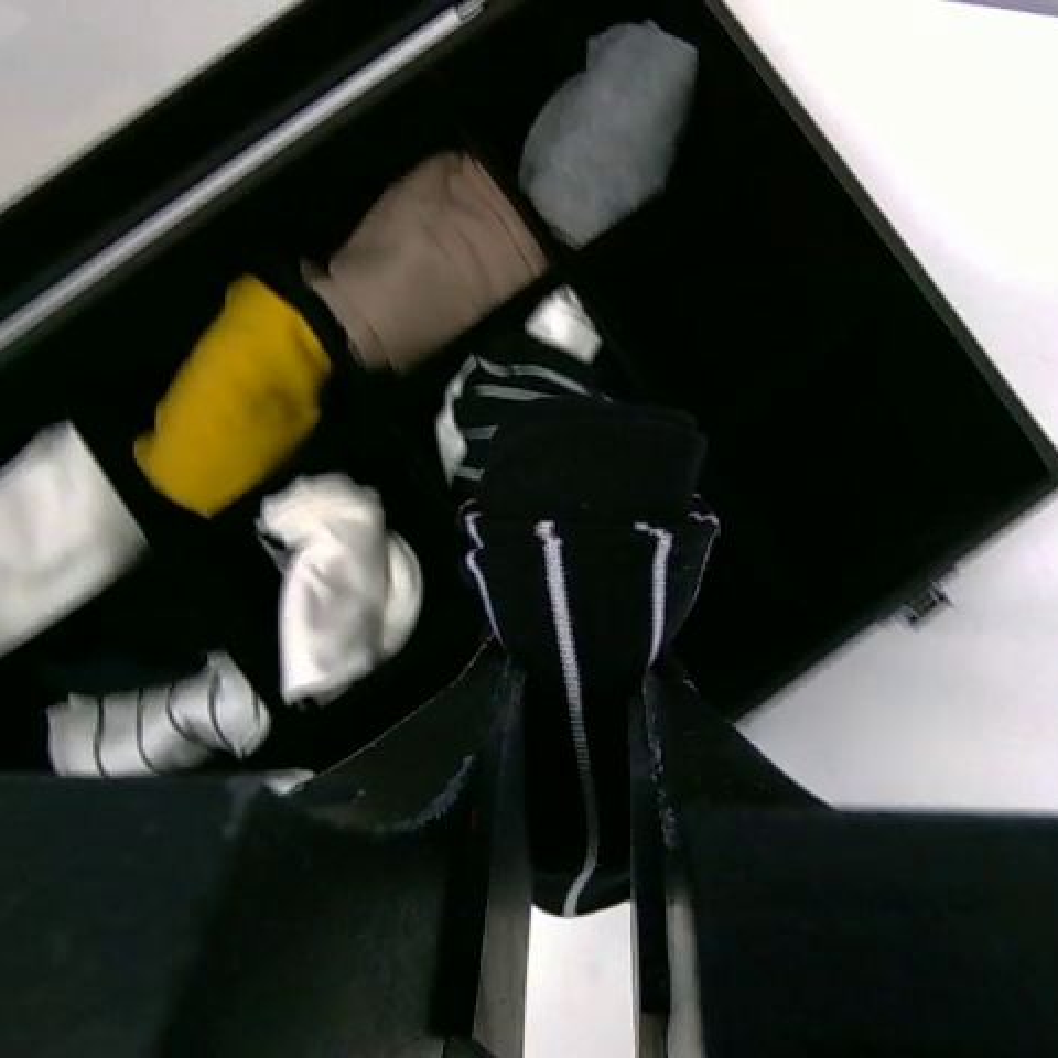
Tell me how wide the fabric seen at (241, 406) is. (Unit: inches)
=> About 1.9 inches
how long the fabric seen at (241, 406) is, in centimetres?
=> About 8.0 centimetres
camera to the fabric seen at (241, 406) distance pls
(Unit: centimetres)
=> About 30.9 centimetres
